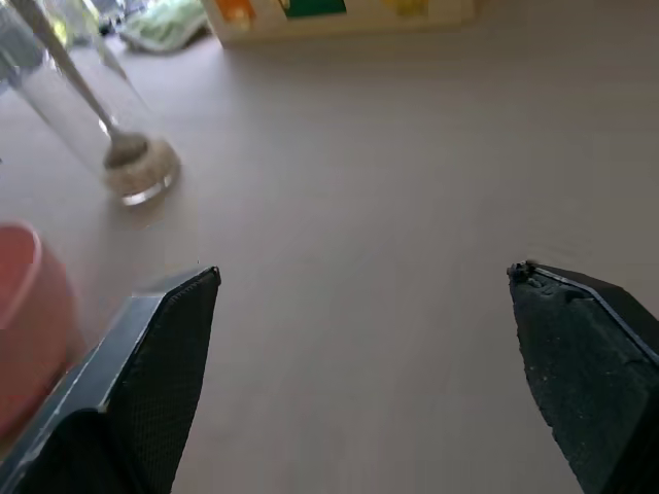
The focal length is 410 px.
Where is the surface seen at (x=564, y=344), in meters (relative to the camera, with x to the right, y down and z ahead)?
(0.045, 0.018, 0.076)

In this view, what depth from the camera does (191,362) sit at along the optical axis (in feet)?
0.251

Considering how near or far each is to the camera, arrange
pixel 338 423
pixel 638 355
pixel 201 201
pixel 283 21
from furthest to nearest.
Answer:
pixel 283 21 > pixel 201 201 > pixel 338 423 > pixel 638 355

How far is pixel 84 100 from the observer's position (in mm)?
266

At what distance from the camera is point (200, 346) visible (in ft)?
0.271

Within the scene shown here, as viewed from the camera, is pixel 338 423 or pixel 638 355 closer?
pixel 638 355

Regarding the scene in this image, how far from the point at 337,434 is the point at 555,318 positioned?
0.087 m

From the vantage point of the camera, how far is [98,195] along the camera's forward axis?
323mm

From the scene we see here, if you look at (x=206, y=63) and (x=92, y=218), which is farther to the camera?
(x=206, y=63)

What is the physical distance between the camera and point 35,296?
195mm

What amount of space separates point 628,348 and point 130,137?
0.308m

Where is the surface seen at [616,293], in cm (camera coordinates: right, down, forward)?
(5.2, 0.8, 7.2)

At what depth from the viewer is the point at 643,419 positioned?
0.058m

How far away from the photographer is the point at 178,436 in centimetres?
7.3

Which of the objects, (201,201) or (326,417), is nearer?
(326,417)

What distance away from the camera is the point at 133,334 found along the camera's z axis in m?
0.066

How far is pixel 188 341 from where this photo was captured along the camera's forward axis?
0.077 meters

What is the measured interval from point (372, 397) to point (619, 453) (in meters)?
0.090

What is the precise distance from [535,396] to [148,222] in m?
0.258

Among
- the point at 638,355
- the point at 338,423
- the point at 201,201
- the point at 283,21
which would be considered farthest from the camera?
the point at 283,21

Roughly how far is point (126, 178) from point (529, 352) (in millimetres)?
289

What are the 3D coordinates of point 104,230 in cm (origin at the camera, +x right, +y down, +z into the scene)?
(-15.5, -1.3, 28.8)

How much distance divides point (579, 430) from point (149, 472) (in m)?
0.073
